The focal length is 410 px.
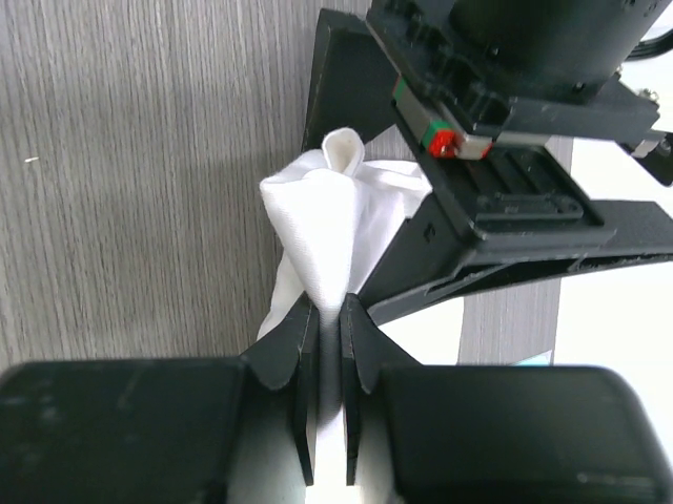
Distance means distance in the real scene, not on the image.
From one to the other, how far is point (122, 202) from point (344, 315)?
10.8cm

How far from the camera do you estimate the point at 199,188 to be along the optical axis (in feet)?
0.611

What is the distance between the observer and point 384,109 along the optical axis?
200 millimetres

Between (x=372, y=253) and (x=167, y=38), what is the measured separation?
0.125 meters

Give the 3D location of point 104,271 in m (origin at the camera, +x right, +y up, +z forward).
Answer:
(-0.094, -0.008, 0.165)

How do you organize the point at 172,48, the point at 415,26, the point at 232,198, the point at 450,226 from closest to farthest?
the point at 450,226 → the point at 415,26 → the point at 172,48 → the point at 232,198

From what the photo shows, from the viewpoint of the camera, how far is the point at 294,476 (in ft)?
0.246

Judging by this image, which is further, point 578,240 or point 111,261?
point 111,261

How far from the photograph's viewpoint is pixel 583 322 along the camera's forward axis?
0.507 meters

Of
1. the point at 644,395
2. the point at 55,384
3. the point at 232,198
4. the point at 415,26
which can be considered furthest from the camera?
the point at 644,395

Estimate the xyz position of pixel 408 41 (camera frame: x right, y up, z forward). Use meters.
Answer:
(0.022, 0.065, 0.126)

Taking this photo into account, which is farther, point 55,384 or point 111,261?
point 111,261

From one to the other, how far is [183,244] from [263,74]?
9.1cm

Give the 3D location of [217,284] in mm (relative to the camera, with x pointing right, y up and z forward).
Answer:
(-58, -16, 198)

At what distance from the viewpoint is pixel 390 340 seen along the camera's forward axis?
9.6 cm

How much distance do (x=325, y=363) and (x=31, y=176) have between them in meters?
0.124

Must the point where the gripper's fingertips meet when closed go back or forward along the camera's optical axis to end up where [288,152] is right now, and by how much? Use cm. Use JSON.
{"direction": "forward", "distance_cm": 6.7}

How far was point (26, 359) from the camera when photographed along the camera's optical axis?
0.495 ft

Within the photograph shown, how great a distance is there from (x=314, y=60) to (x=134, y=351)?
153mm

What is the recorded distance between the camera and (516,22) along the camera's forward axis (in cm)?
11.1

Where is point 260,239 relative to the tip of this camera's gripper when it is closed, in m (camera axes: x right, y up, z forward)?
(-0.037, 0.024, 0.062)

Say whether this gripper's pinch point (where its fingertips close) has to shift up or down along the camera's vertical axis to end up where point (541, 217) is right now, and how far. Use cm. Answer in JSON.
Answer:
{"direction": "up", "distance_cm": 2.7}

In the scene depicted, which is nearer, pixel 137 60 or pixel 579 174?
pixel 137 60

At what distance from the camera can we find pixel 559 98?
11.4 cm

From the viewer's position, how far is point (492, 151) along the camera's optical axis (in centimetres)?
12.3

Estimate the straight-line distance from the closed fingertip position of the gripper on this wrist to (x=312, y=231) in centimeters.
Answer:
4.6

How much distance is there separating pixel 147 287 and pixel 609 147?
0.502m
